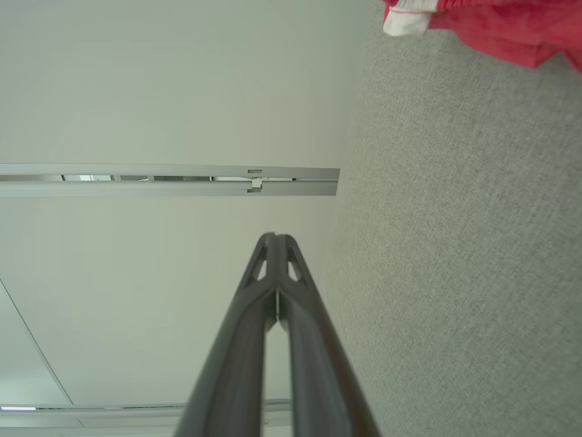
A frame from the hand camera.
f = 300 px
which of the spot at <418, 212> and the spot at <243, 138> does the camera see from farther away
Tell me briefly.
Answer: The spot at <243, 138> is the more distant one.
Guess how far the spot at <222, 95> is from the lens. Answer in m. Tell me briefly.
Answer: Depth: 0.546 meters.
In this picture, how far from the camera is the spot at <183, 83> in m? Tell me briefly.
Answer: Somewhere near 0.526 meters.
From the camera, how far is the spot at <563, 294> in m? Tell me briefly.
Answer: Maybe 0.133 meters.
At what distance from the camera does the spot at <111, 161> appear in m? Tell me briefly.
Answer: Estimated at 0.567 meters.
